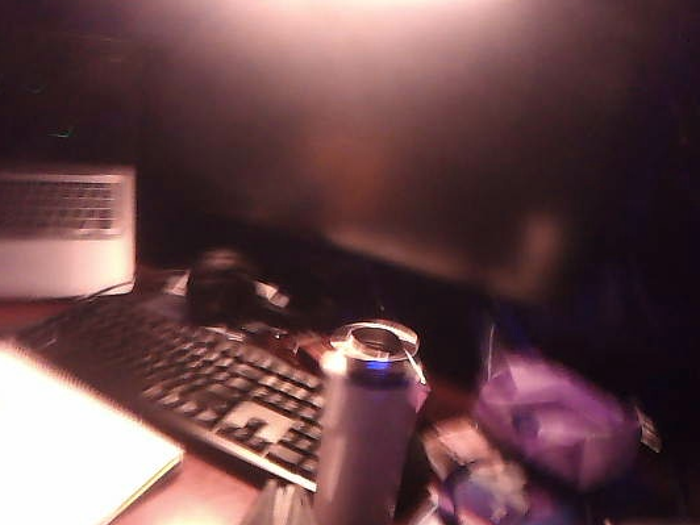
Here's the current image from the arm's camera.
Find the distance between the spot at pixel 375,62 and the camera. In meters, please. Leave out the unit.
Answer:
0.712
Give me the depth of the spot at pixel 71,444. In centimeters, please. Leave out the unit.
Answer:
56.2
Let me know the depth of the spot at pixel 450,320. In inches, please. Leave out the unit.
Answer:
30.4
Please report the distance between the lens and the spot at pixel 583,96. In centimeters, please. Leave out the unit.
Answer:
61.5
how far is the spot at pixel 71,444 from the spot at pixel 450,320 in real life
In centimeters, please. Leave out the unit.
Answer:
45.4
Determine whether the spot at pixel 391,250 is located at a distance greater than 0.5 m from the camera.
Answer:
yes
